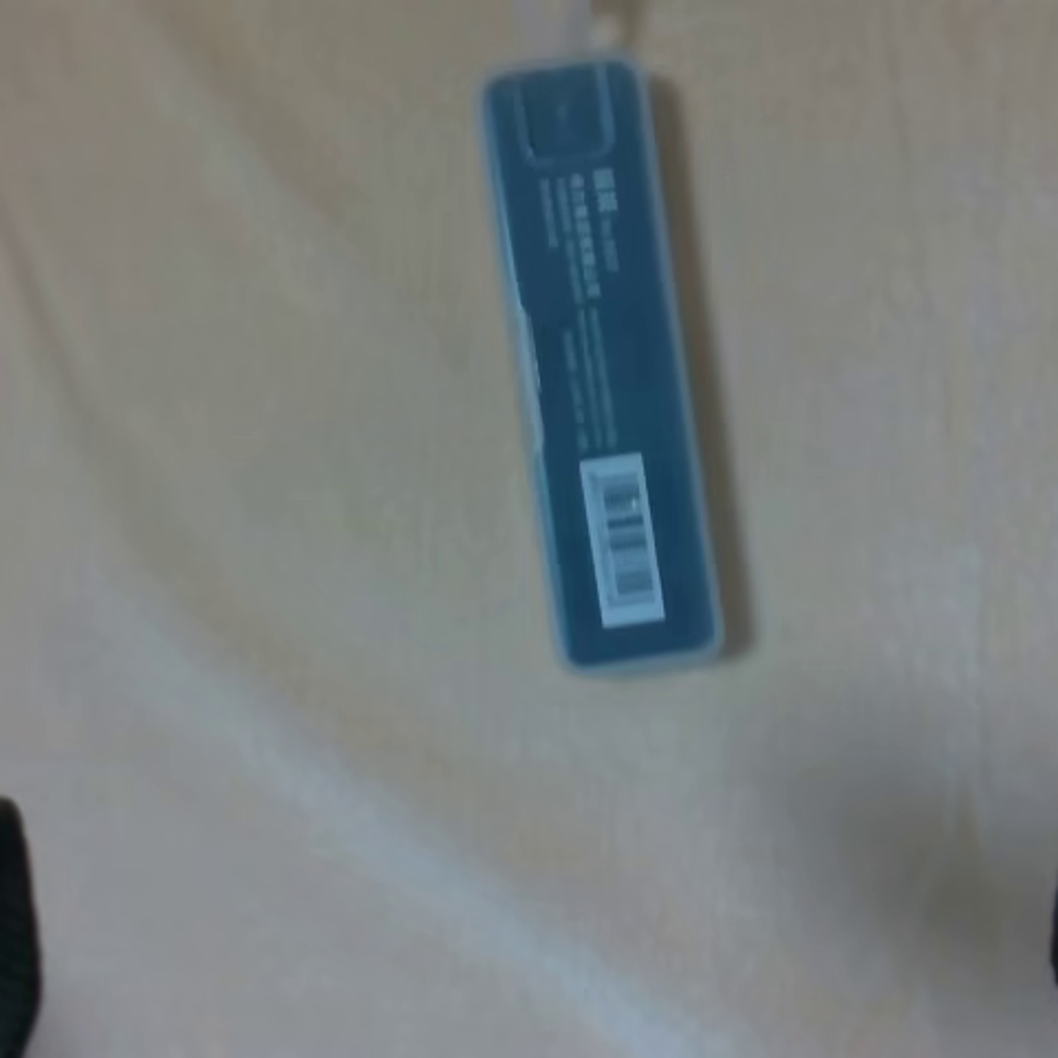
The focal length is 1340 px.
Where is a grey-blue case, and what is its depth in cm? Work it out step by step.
Position in the image: (569, 133)
Opposite edges: (559, 62), (645, 665)
Size in pixels = sqrt((645 - 559)^2 + (665 - 62)^2) = 609 px
True size ≈ 12.2 cm
Depth = focal length * true size / size in pixels = 1340 * 12.2 / 609 = 26.8 cm
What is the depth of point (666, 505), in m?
0.27
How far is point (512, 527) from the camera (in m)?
0.28
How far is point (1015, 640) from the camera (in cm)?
28.7
